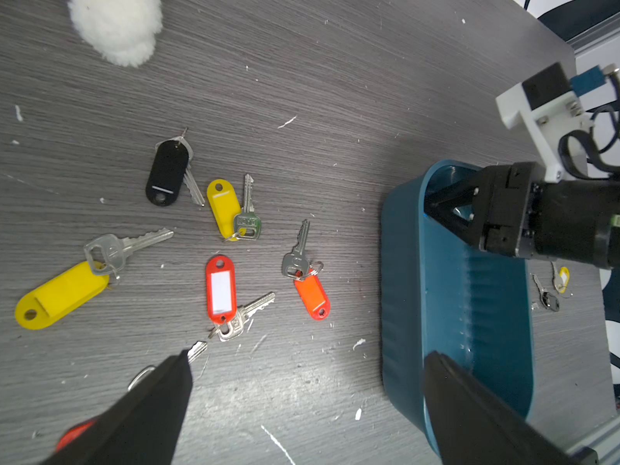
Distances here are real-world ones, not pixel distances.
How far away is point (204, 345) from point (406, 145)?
0.294 metres

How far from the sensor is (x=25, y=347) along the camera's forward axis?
0.153 metres

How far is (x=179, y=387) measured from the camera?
9.0 cm

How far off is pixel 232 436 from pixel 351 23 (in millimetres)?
400

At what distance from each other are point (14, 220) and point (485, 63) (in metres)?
0.591

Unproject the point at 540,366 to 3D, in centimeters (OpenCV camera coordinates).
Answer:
(34.7, 19.0, 41.2)

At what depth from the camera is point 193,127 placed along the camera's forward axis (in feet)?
0.680

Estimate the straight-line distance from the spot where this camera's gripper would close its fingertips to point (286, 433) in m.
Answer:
0.169

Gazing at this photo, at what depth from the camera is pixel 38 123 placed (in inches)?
6.38

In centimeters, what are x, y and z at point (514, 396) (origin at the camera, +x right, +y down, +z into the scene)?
(21.4, 16.1, 28.6)

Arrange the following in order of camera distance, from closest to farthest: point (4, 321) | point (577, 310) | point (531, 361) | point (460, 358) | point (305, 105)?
point (4, 321), point (305, 105), point (531, 361), point (460, 358), point (577, 310)

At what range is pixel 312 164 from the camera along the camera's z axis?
0.257 meters

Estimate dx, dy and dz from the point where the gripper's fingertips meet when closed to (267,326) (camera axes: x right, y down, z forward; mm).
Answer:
(-33, 27, 126)

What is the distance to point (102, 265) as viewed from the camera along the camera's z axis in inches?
6.73

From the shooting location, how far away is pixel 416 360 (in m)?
0.220

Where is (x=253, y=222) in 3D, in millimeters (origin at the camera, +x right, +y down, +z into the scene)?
(-48, -8, 221)

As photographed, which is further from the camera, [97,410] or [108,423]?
[97,410]

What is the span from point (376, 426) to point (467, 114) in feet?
1.303

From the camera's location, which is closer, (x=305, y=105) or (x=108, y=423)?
(x=108, y=423)

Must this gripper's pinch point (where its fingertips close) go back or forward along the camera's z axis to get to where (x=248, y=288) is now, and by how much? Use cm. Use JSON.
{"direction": "forward", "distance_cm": 12.2}

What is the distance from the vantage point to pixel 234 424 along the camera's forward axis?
0.671 feet

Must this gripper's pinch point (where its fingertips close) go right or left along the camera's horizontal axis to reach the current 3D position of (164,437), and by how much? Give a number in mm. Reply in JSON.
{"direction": "left", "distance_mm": 43}

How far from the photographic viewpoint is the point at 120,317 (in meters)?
0.176

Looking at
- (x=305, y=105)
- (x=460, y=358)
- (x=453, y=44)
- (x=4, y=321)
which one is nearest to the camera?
(x=4, y=321)

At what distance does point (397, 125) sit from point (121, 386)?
1.146 feet

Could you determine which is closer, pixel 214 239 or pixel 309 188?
pixel 214 239

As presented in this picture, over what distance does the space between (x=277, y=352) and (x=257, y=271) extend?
68 mm
